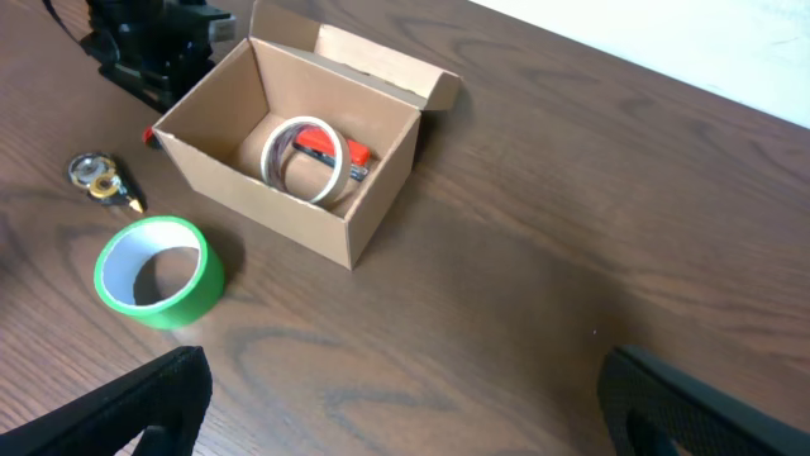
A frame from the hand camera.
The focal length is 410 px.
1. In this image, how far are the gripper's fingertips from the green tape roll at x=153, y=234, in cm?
35.6
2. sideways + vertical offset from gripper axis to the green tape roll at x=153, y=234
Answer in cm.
left by 22.6, down by 8.9
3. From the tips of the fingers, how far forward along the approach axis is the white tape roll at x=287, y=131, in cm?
34.7
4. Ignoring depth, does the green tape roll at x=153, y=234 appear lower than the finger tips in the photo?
no
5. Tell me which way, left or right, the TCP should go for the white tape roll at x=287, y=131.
left
